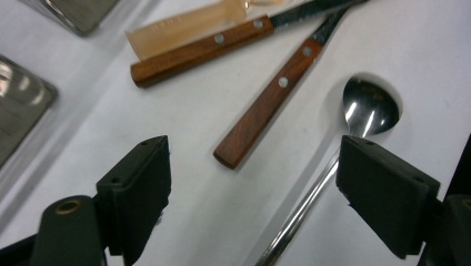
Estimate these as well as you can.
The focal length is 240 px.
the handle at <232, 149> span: 96 mm.
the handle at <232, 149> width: 14 mm.
